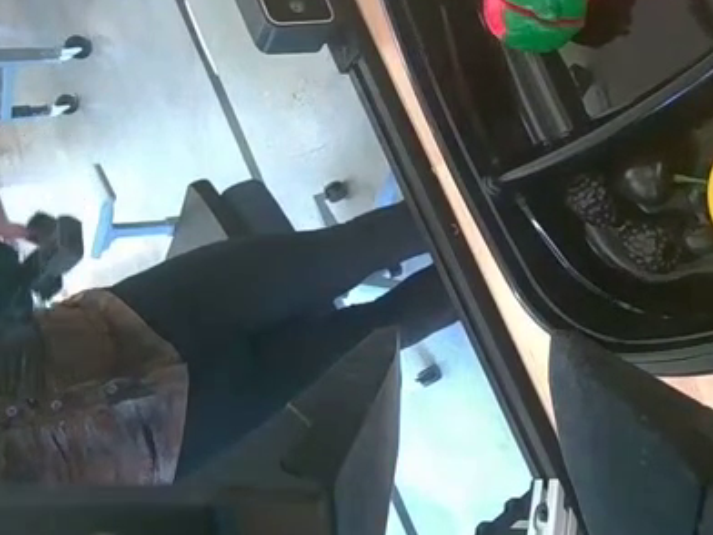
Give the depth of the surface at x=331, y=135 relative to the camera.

1.81 m

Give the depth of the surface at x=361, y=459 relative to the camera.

0.07 m

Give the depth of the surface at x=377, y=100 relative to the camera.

0.36 m

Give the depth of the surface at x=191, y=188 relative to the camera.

1.36 m

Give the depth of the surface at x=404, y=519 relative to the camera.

1.90 m

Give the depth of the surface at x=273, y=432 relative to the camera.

0.07 m

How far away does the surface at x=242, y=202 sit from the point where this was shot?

1.34 m

